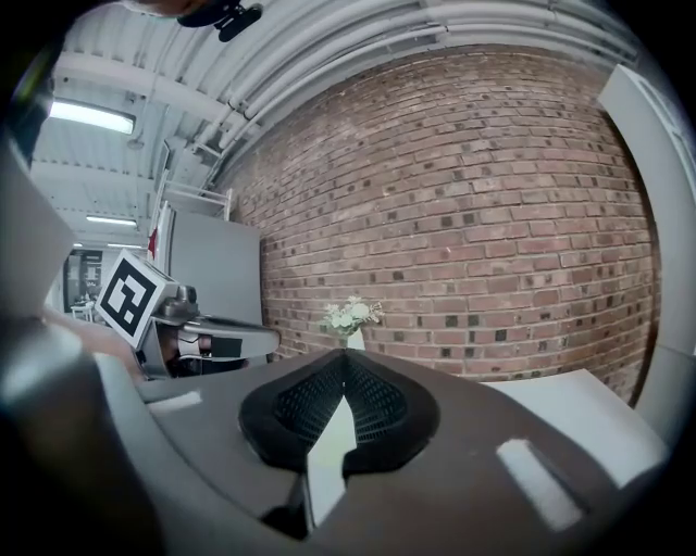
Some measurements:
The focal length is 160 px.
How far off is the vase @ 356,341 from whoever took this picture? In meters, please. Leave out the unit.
0.624
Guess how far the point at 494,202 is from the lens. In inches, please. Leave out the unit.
17.1
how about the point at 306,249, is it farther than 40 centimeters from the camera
Yes
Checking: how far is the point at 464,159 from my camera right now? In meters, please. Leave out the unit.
0.472
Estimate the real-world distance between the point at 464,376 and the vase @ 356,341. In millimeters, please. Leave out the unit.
439
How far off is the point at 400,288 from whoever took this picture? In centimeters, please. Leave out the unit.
60.1
